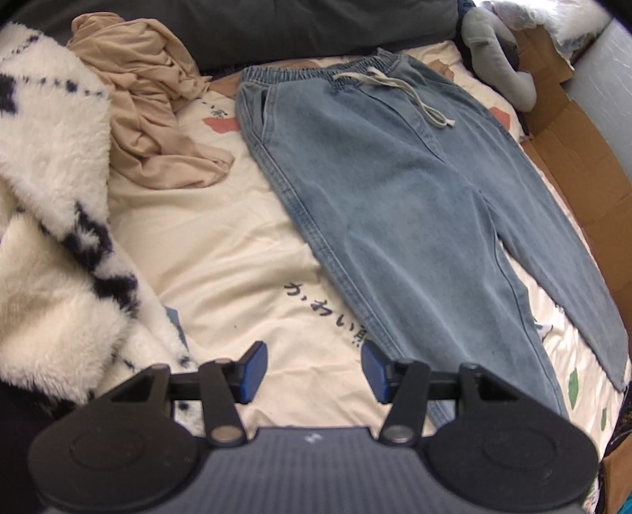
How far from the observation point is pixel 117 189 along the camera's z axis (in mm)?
232

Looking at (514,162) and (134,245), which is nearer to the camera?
(134,245)

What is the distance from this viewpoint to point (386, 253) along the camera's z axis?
0.970 feet

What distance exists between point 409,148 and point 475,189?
11.0cm

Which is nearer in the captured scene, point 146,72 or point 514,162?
point 146,72

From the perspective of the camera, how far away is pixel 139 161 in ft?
0.770

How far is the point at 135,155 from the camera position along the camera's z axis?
0.231 m

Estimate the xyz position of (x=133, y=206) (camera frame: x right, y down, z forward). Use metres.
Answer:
(-0.181, -0.075, 0.243)

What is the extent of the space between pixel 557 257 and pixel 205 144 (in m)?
0.590

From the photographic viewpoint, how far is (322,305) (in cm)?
27.6

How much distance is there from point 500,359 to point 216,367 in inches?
13.74

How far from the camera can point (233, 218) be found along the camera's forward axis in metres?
0.267

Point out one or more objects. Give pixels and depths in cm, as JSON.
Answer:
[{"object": "light blue jeans", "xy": [395, 190], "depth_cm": 32.1}, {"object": "cream bedsheet", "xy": [221, 253], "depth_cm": 25.3}]

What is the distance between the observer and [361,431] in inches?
2.38

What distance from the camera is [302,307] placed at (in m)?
0.272

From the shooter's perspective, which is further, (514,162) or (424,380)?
(514,162)

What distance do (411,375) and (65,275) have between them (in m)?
0.195

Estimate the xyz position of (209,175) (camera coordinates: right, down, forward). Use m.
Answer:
(-0.108, -0.108, 0.272)
